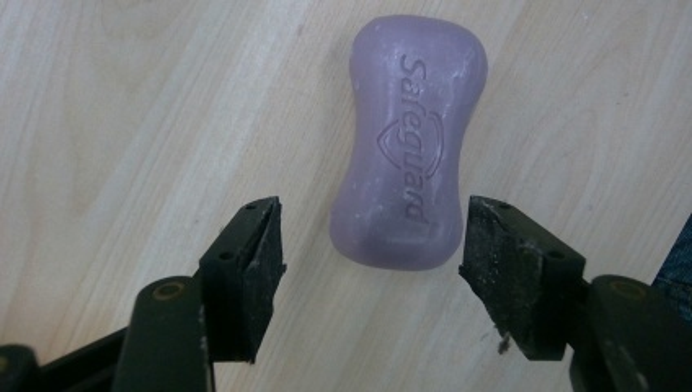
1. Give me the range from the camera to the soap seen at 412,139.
0.120 metres
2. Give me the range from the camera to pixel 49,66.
0.147 metres
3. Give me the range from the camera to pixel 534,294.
0.071 metres
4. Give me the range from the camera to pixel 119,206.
0.152 metres
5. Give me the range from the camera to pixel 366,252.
0.127 metres
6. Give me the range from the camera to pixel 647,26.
0.148 metres
